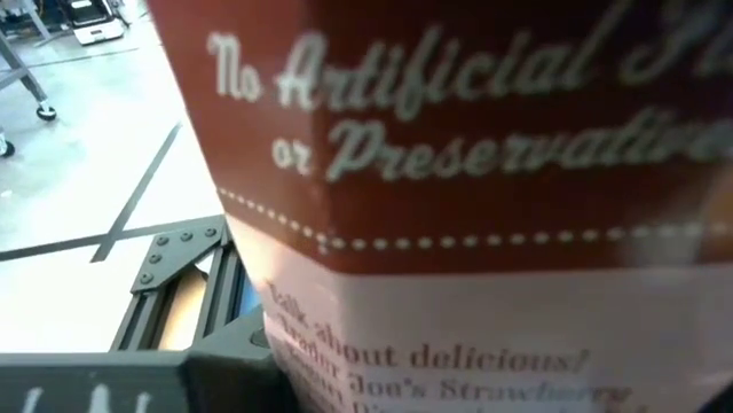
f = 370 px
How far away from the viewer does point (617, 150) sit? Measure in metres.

approximately 0.041 metres

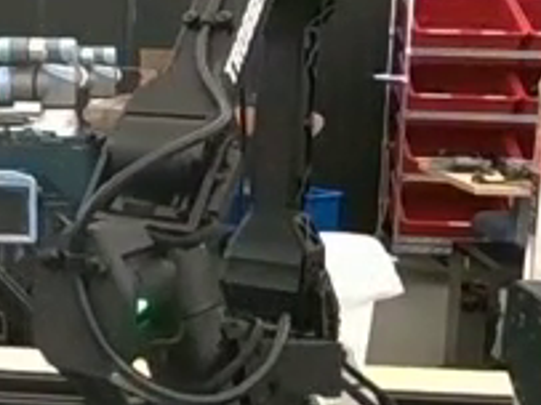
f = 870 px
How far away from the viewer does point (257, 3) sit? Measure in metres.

approximately 0.539 metres

